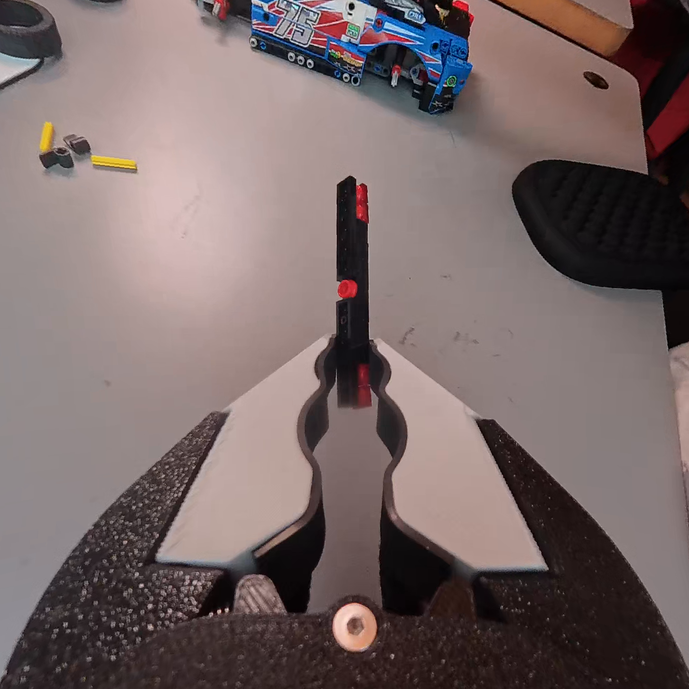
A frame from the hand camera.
I'd like to know how much farther the point at (659, 54) is than the point at (259, 478) from where the camera is.
Answer: 676 mm
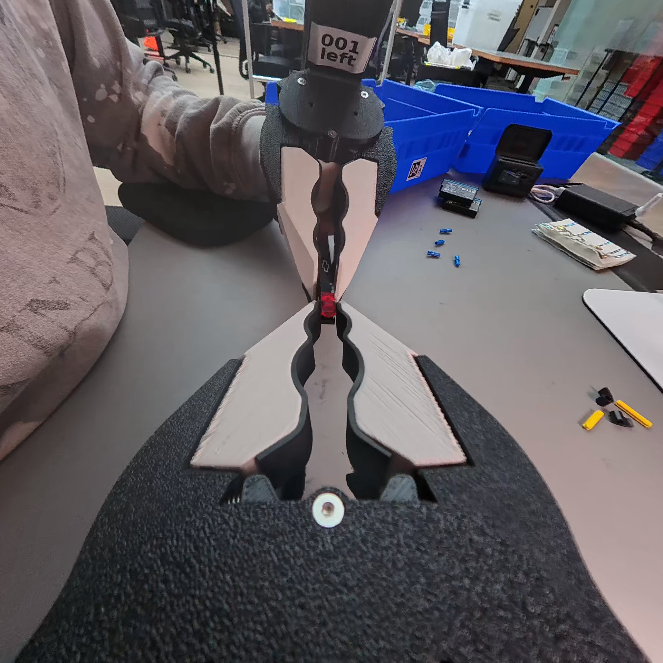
I'd like to know how much farther the point at (70, 393) is than the point at (71, 573) from where the camera is.
Answer: 59 mm
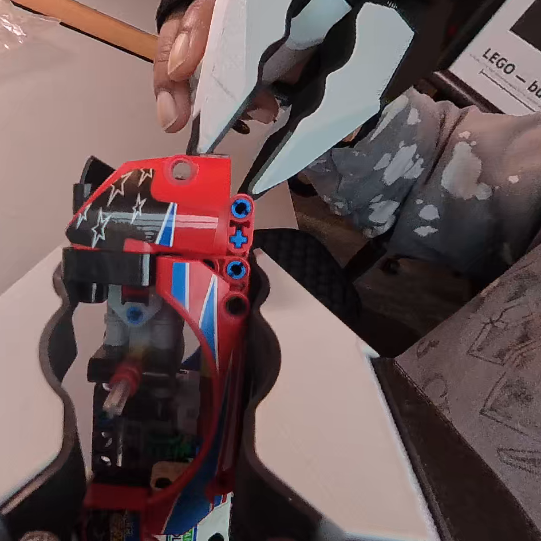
I'd like to know how much farther the point at (487, 39) is than the point at (299, 48) from where the camera is.
Answer: 469 mm
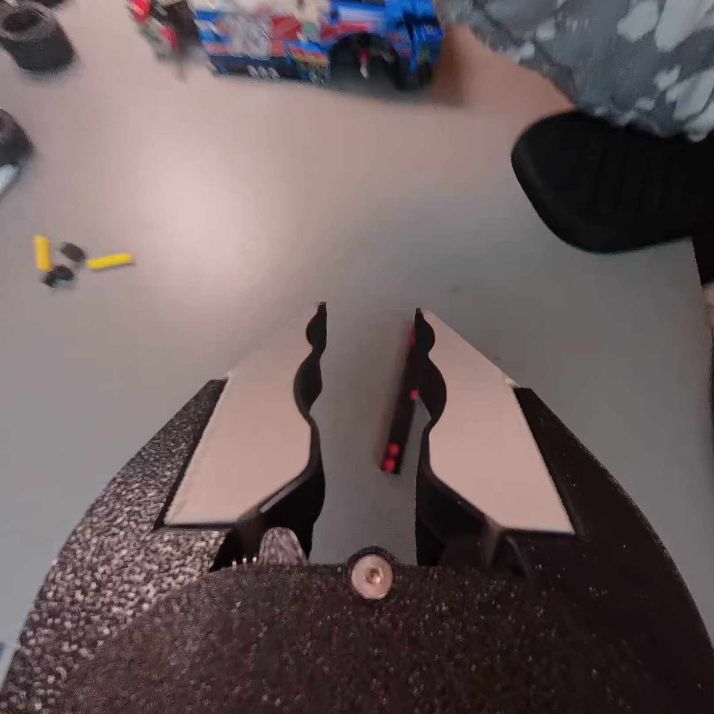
I'd like to know how much farther the point at (104, 160) is than the point at (16, 396) from where the camera is.
Answer: 54 mm
